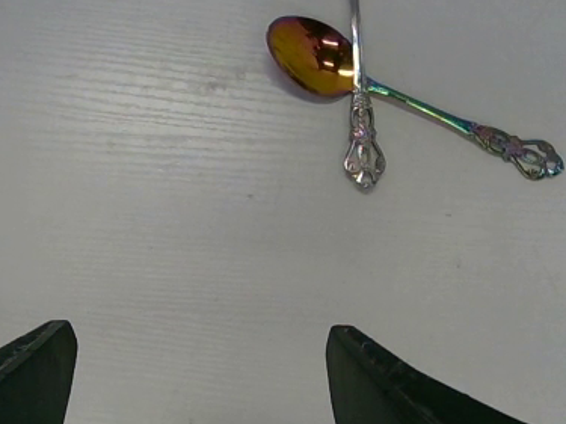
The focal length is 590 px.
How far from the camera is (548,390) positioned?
1.004 feet

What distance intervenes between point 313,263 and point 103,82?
0.462 ft

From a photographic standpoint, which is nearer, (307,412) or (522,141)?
(307,412)

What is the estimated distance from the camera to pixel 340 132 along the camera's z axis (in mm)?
309

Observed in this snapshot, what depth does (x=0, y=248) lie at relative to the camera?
0.940 ft

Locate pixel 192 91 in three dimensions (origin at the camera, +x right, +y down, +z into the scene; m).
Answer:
(-0.047, -0.061, 0.304)

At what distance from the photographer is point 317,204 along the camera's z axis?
0.30 m

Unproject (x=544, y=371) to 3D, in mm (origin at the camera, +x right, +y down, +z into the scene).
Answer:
(132, 82, 307)

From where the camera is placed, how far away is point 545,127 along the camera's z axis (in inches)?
12.57

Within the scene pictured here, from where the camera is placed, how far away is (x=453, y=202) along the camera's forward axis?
0.31 m

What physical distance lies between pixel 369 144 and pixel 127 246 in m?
0.13

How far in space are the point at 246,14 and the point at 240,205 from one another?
0.10 metres

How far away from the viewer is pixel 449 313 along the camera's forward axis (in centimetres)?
30.5

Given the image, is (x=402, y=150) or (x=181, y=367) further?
(x=402, y=150)

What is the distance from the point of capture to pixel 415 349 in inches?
11.88

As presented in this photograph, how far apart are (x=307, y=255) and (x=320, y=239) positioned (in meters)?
0.01

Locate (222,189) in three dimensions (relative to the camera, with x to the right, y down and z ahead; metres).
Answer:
(-0.031, -0.011, 0.300)

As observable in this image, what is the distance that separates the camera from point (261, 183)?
0.30 metres

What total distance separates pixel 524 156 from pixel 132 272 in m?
0.21

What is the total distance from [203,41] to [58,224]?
11.9cm
